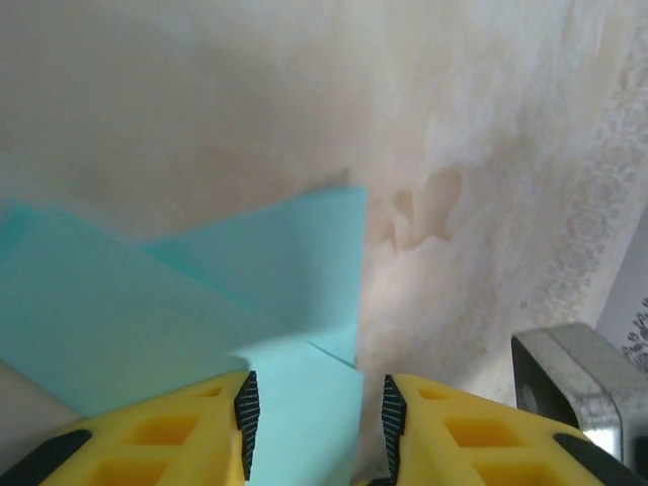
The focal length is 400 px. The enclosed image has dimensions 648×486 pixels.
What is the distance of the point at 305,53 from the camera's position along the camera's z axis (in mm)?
76

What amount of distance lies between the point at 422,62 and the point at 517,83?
6.4cm

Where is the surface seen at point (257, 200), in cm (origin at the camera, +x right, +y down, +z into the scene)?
(-1.2, -0.9, 7.9)

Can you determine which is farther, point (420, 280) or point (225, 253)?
point (420, 280)

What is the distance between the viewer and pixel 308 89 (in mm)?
79

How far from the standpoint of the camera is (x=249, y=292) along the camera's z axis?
3.35 inches

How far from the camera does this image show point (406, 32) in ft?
0.31

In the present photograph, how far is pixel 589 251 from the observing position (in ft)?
1.16

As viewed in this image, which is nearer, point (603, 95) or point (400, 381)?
point (400, 381)

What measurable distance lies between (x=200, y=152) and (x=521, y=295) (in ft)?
0.75

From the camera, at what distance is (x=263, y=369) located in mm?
96

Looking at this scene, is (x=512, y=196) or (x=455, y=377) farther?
(x=455, y=377)

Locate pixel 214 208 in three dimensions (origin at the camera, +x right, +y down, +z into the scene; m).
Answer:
(-0.019, -0.007, 0.073)

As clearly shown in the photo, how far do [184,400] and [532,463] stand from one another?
0.193 ft

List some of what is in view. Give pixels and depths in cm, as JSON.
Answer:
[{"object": "grey metal block", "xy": [577, 385], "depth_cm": 10.3}]

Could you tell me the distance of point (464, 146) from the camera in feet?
0.43

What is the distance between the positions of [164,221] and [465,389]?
0.20 metres

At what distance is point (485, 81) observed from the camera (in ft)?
0.42
